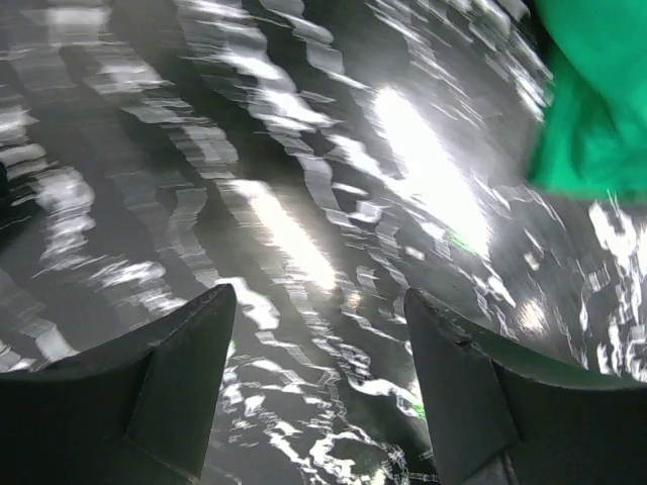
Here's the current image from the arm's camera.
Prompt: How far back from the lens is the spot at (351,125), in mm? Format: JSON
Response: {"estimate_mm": 256}

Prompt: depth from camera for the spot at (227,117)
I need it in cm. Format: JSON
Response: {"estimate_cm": 25.1}

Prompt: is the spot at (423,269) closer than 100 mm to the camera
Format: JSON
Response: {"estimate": false}

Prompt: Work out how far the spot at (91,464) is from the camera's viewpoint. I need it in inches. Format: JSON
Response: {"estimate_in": 2.5}

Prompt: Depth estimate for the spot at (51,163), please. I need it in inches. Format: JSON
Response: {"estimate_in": 10.0}

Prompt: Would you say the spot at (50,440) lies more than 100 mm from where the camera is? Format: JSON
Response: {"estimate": false}

